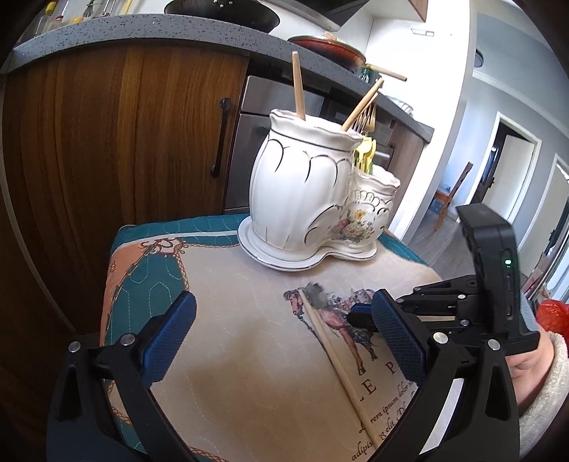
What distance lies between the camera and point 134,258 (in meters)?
0.183

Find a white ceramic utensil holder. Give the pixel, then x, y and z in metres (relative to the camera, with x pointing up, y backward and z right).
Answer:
(302, 191), at (0.032, -0.166, 0.016)

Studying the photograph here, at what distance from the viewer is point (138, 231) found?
21.6 cm

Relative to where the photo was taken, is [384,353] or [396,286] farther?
[396,286]

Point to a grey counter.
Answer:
(141,32)

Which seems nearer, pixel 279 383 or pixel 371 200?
pixel 279 383

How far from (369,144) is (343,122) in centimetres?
32.7

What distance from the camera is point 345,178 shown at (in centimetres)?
17.3

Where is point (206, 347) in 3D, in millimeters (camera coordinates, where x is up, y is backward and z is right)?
(-85, -140, -56)

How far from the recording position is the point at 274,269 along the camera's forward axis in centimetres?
22.9

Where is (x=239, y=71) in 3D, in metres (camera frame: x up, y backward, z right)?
(0.281, -0.299, -0.074)

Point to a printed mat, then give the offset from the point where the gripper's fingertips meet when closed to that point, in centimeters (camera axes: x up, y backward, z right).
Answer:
(248,355), offset (-5.7, -1.4, -2.4)

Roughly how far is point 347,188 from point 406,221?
3.667 ft

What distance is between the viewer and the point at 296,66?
0.367ft

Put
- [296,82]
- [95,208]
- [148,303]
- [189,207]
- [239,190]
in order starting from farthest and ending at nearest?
1. [239,190]
2. [189,207]
3. [95,208]
4. [148,303]
5. [296,82]

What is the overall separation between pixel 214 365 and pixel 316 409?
0.263 feet

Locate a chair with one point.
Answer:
(455, 191)

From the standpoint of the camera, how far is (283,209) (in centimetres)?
17.8

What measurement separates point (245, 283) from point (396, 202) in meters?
1.115

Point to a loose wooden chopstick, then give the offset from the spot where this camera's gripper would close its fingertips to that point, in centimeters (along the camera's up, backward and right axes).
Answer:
(338, 363), offset (-7.2, -2.2, 4.6)

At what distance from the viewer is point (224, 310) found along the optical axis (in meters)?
0.173

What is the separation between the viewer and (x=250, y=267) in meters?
0.223

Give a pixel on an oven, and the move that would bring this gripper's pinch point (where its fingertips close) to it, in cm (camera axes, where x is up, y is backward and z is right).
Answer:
[252, 135], offset (22.7, -26.7, -5.7)
